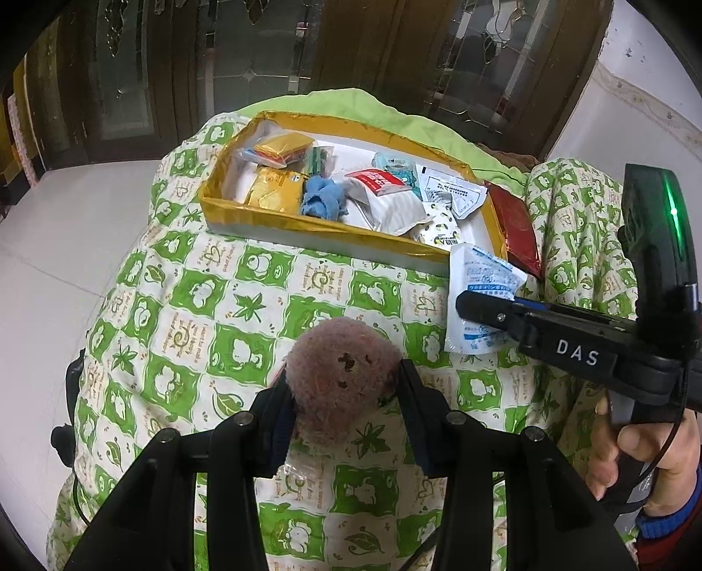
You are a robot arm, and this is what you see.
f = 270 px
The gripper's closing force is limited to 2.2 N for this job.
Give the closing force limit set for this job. 2.2 N
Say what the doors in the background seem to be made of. Dark wood with glass panels
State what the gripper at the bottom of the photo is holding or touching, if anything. It is holding a fuzzy pink ball between its two black fingers.
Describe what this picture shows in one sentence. A black gripper holds a fuzzy pink ball over a green-and-white patterned cloth, while a hand on the right holds another black device gripping a white packet near a box of assorted packets.
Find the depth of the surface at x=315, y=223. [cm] 20.1 centimeters
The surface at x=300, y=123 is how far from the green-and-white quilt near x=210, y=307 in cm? 26.2 centimeters
